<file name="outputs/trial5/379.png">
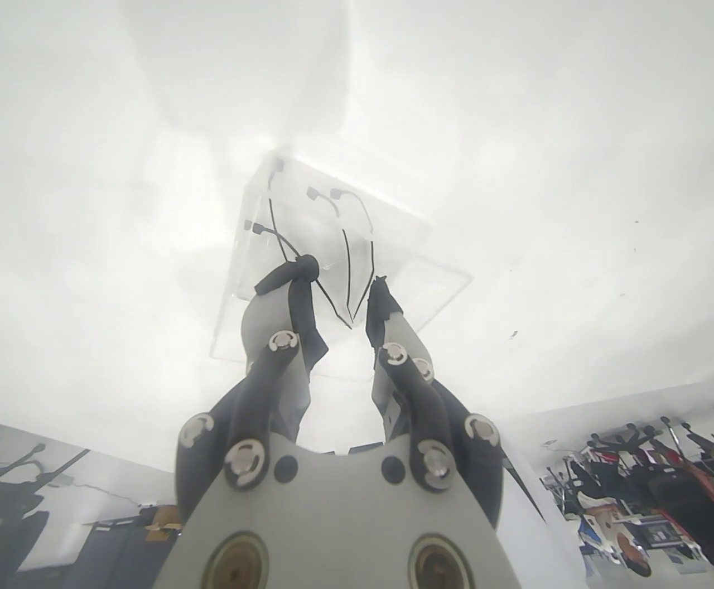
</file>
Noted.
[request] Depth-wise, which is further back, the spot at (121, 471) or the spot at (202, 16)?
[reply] spot at (121, 471)
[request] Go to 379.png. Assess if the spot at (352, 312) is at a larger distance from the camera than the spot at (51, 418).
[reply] No.
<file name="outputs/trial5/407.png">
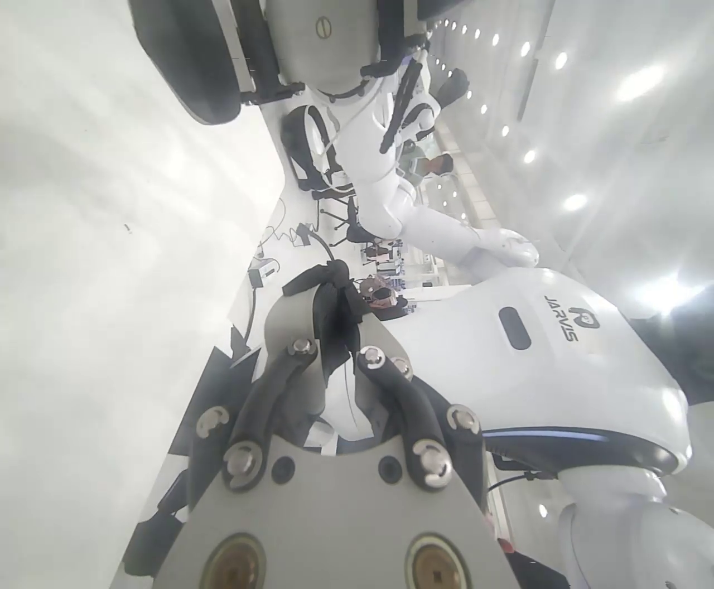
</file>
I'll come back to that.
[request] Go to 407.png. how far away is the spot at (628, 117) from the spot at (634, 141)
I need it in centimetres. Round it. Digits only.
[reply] 35
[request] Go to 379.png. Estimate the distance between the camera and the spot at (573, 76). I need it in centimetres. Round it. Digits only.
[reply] 10
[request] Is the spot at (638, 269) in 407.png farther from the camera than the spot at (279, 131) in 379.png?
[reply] Yes.
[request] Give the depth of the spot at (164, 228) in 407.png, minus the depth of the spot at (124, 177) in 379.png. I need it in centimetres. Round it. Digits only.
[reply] 25
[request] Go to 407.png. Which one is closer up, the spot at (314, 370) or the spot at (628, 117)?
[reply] spot at (314, 370)
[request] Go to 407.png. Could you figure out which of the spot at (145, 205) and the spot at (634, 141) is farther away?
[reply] spot at (634, 141)
